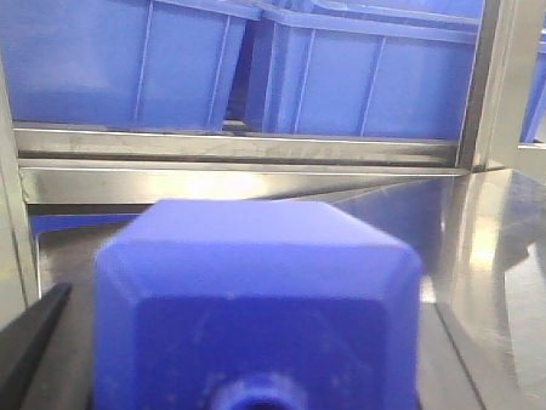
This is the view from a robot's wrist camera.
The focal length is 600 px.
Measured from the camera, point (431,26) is 78.0 centimeters away.
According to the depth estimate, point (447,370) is 9.2 centimeters from the camera.
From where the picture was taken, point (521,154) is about 88.9 centimeters away.
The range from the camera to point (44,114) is 66.8 centimeters.
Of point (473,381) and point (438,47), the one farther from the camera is point (438,47).
